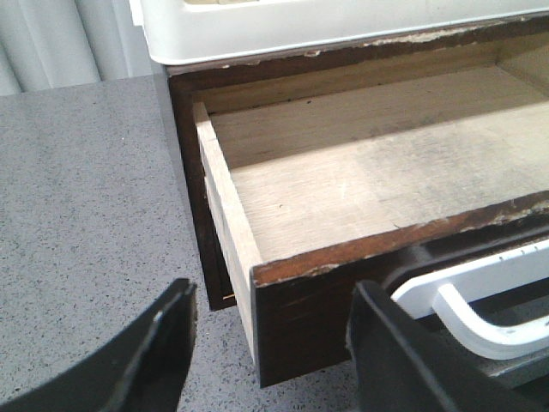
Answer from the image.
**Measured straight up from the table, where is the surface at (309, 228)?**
Its height is 11 cm.

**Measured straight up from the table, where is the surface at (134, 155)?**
Its height is 0 cm.

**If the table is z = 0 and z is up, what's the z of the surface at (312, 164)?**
Its height is 12 cm.

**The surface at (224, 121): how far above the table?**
It's 13 cm up.

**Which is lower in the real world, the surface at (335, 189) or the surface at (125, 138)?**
It's the surface at (125, 138).

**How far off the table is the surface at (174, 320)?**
It's 23 cm up.

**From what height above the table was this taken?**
It's 30 cm up.

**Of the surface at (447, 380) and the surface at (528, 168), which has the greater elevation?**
It's the surface at (447, 380).

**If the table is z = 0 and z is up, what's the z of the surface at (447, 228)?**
It's 19 cm up.

